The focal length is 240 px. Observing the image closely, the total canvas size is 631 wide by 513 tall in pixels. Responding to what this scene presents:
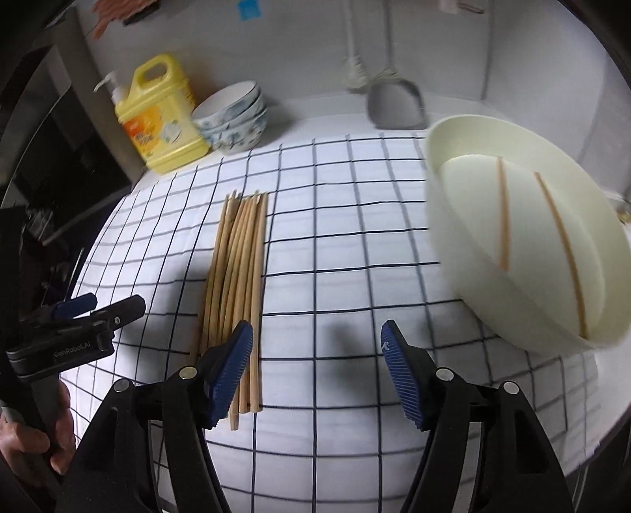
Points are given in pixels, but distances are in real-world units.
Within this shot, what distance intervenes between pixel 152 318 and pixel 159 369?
60 mm

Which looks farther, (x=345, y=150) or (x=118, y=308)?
(x=345, y=150)

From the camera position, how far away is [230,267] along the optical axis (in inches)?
9.03

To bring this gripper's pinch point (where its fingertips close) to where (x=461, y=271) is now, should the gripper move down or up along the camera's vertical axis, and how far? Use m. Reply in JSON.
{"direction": "up", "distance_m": 0.034}

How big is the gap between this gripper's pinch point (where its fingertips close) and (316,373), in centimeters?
6.0

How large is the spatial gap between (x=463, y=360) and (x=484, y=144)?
0.879 ft

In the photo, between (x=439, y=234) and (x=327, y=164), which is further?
(x=327, y=164)

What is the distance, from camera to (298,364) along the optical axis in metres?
0.18

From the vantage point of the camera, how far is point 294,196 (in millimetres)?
271

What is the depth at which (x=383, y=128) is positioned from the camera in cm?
33.1

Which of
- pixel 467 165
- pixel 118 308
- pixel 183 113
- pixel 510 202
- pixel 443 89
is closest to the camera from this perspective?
pixel 118 308

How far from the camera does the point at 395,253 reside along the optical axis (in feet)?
0.70

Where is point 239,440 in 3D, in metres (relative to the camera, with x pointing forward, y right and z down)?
(0.148, -0.060, 0.134)

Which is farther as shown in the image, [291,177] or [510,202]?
[291,177]

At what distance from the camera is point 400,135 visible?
28.5 cm

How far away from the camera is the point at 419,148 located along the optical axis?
0.911 ft

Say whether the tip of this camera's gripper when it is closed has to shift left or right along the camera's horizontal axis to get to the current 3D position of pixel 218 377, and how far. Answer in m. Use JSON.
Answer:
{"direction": "left", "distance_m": 0.035}

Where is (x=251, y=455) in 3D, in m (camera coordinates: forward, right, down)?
(0.140, -0.050, 0.143)

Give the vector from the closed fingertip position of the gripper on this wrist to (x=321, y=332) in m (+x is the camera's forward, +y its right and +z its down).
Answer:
(0.058, 0.003, 0.014)

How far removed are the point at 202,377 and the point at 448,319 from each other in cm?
18.1

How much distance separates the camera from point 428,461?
0.133 ft

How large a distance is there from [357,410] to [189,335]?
16.2cm

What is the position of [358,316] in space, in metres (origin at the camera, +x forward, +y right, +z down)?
(0.190, 0.034, 0.038)

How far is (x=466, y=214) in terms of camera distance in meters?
0.20

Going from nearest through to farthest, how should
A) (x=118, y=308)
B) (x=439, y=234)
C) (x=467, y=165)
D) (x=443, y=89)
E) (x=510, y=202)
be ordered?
(x=118, y=308) < (x=439, y=234) < (x=510, y=202) < (x=467, y=165) < (x=443, y=89)

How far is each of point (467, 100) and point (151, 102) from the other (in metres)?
0.58

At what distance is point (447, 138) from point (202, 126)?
330mm
